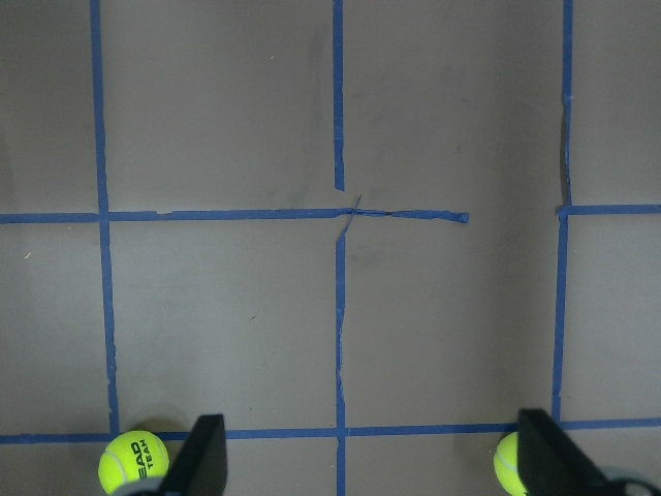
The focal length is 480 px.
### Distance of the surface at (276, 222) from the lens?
50.1 cm

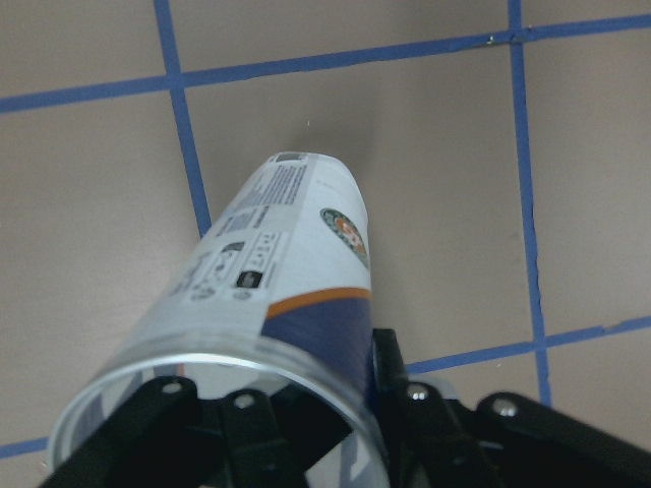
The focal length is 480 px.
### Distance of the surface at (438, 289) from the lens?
36.9 cm

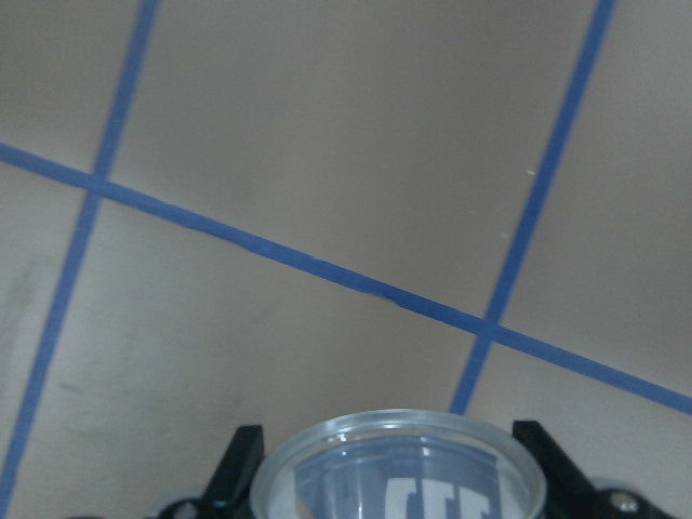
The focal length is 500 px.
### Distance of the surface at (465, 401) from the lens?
29.9 cm

